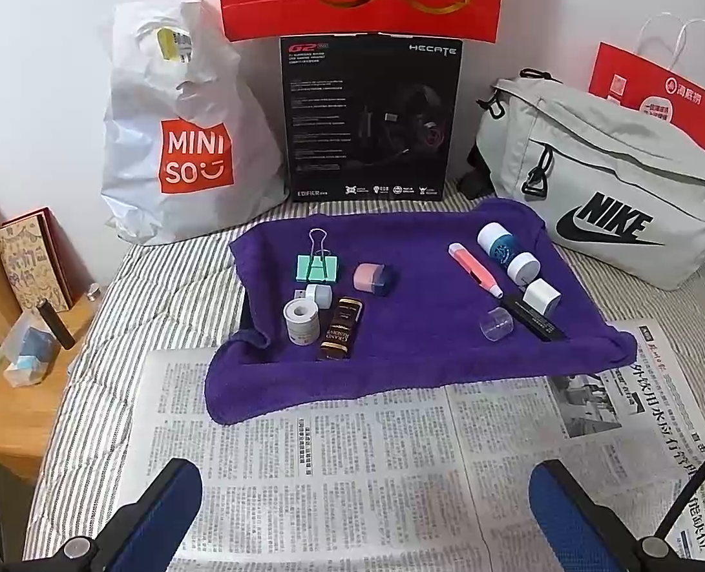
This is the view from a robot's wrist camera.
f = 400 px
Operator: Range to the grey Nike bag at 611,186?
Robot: It's about 39.4 centimetres away.
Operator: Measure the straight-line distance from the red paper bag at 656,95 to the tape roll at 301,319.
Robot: Roughly 57.9 centimetres.
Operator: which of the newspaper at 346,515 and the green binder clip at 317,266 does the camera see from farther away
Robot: Probably the green binder clip.
